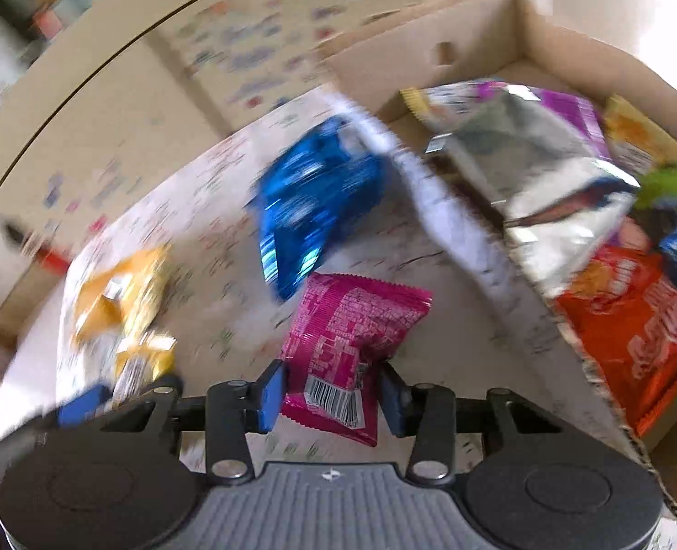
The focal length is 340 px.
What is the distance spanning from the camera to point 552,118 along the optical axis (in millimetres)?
116

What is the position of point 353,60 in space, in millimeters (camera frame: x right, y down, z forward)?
(10, -134, 182)

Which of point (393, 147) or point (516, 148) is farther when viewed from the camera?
point (393, 147)

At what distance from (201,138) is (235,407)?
1.029 ft

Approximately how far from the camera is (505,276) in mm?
114

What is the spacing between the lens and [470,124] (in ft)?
0.444

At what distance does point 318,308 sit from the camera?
0.141 metres

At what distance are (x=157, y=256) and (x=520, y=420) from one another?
0.778 ft

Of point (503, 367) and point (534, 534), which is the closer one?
point (534, 534)

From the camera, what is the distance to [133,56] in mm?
212

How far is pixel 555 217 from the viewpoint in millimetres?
110

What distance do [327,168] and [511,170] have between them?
87 millimetres

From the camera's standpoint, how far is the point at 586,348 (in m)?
0.110

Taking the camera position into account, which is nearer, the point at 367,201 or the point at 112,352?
the point at 367,201

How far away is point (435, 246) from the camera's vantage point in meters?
0.185

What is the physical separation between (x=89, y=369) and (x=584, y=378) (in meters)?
0.343

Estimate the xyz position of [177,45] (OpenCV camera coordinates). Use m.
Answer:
(-0.139, -0.205, 0.225)

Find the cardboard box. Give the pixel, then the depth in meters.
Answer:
(478, 29), 0.193 meters

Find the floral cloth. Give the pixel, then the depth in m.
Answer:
(432, 358), 0.158 m

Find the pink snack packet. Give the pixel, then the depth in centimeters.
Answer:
[350, 340], 13.1 centimeters
